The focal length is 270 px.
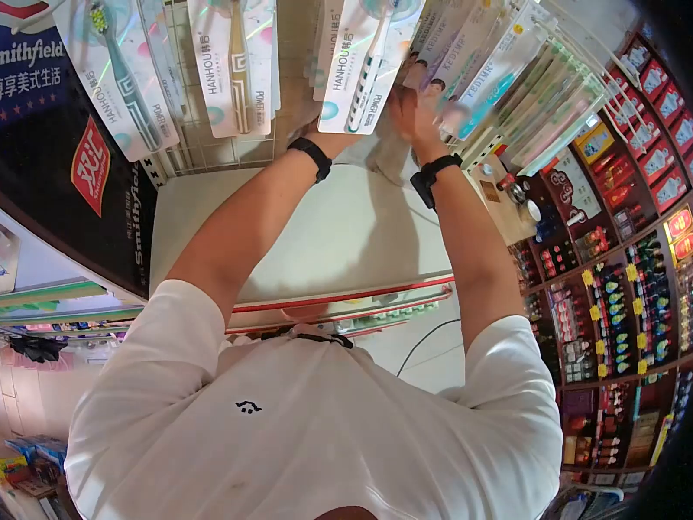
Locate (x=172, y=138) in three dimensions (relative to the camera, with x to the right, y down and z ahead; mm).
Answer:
(-187, -134, 222)

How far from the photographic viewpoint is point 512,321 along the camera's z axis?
0.849ft

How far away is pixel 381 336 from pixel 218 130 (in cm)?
148.5

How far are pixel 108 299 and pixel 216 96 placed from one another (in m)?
0.46

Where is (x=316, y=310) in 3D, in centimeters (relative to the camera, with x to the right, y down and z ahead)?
(-10.1, 17.0, 88.7)

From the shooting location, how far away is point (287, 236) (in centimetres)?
47.6

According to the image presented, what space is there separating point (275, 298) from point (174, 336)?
0.26 metres

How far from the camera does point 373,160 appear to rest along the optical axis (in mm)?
573

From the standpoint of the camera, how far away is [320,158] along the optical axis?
1.146 ft

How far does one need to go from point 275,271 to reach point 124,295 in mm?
339

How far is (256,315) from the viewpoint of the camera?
62.7 centimetres

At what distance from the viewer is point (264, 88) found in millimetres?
209

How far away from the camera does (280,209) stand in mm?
317

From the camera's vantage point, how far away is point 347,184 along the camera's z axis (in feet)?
1.79

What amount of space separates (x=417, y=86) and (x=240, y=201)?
31.5 cm

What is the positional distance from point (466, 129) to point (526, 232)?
169.1 cm

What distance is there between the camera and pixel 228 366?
0.867 ft

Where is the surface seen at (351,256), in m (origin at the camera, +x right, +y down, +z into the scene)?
(0.009, -0.007, 0.496)
